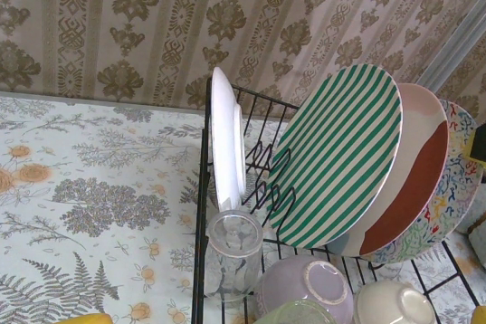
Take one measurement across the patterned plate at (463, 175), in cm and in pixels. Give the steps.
Actual span ≈ 20.0 cm
Edge pixels: (404, 260), (472, 119)
Apparent span = √((472 − 404)² + (260 − 119)²) = 157 px
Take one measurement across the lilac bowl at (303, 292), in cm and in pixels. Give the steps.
Actual span ≈ 10.3 cm
Edge pixels: (260, 280), (353, 301)
Apparent span = √((353 − 260)² + (301 − 280)²) = 95 px
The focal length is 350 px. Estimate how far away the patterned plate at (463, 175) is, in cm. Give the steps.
Distance from the camera = focal length × actual span / apparent span = 350 × 20.0 / 157 = 44.6 cm
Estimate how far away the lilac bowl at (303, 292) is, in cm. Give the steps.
Distance from the camera = focal length × actual span / apparent span = 350 × 10.3 / 95 = 37.9 cm
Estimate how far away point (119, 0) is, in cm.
47.9
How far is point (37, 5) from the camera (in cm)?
44.4
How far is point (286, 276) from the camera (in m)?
0.37
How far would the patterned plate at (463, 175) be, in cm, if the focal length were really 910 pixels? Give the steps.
Distance from the camera = focal length × actual span / apparent span = 910 × 20.0 / 157 = 115.9 cm
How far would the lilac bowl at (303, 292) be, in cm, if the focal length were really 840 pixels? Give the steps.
Distance from the camera = focal length × actual span / apparent span = 840 × 10.3 / 95 = 91.1 cm
